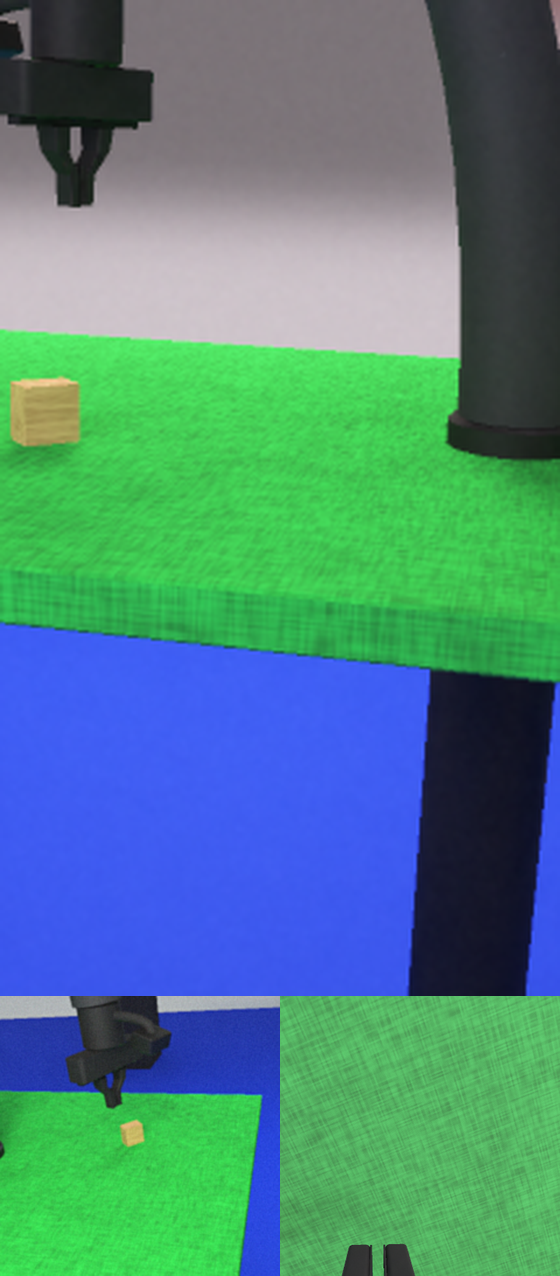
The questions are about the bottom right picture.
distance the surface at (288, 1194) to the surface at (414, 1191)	119 millimeters
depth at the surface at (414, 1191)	276 millimeters
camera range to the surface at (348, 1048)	232 millimeters
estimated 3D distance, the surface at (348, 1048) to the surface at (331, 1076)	27 millimeters
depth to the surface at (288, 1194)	256 millimeters
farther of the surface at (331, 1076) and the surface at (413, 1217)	the surface at (413, 1217)
